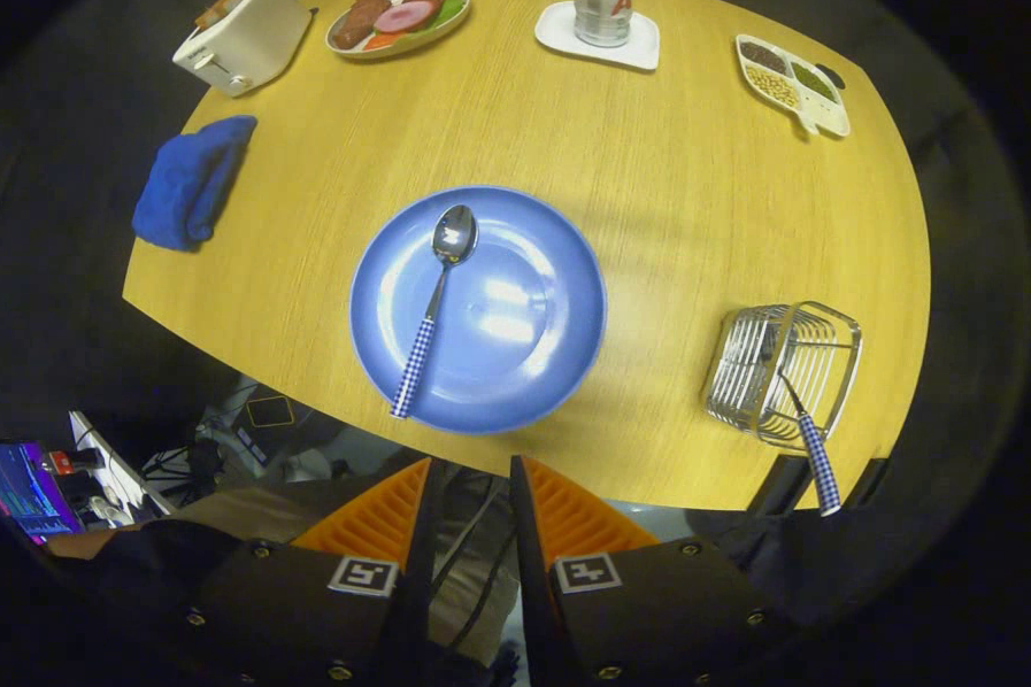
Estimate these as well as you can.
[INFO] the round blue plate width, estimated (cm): 20.1
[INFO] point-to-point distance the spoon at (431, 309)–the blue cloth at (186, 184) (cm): 36.4
